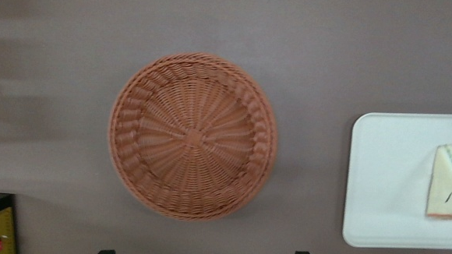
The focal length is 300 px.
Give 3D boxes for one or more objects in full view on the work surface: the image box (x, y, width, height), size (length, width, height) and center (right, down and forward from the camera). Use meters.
brown wicker basket: [109, 53, 168, 167]; [0.283, 0.282, 0.060]; [-0.057, 0.022, 0.551] m

